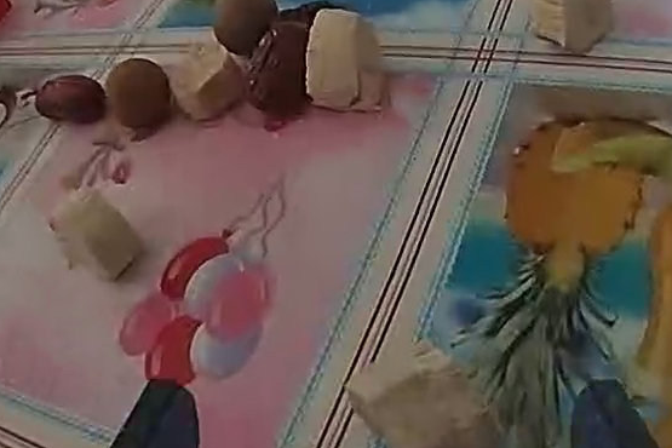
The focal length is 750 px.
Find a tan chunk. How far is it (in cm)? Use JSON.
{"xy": [570, 10], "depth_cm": 20.0}
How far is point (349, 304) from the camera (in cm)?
17.0
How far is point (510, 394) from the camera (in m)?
0.146
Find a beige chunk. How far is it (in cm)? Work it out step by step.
Position in the image: (423, 403)
Endpoints: (387, 447), (471, 380)
Apparent size = √((471 − 387)² + (447 − 380)²) = 107 px
True size ≈ 1.9 cm
Depth = focal length × true size / apparent size = 750 × 1.9 / 107 = 13.3 cm
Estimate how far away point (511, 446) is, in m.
0.138
